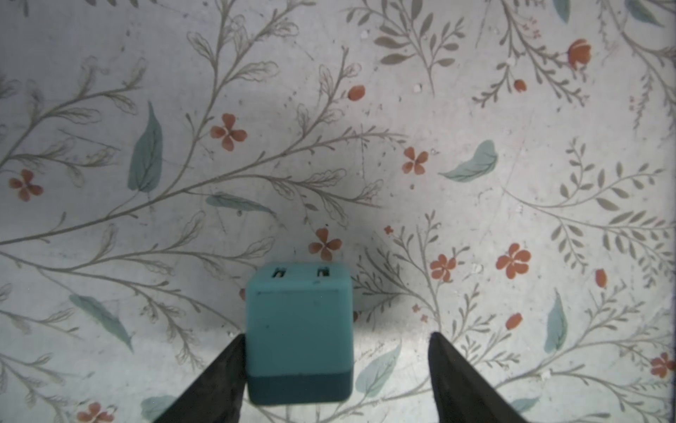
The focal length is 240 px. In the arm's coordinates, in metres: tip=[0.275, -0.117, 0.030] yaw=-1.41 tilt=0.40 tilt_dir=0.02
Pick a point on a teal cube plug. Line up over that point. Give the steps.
Teal cube plug: pixel (299, 330)
Where the gripper would land: (336, 349)
Error right in the picture ≈ -0.014 m
Error up in the picture ≈ 0.012 m
Picture right, in the arm's axes = (cos(yaw), sin(yaw)) = (cos(-1.41), sin(-1.41)) = (0.160, -0.987)
Picture up, in the arm's axes = (-sin(yaw), cos(yaw)) = (0.987, 0.160)
Move = error right · picture right + error up · picture up = -0.014 · (0.160, -0.987) + 0.012 · (0.987, 0.160) = (0.010, 0.016) m
Goal = tip + move = (0.275, -0.117) + (0.010, 0.016) = (0.285, -0.101) m
Distance to move = √(0.010² + 0.016²) = 0.019 m
Already lined up (within 0.02 m)? 0.019 < 0.02, so yes
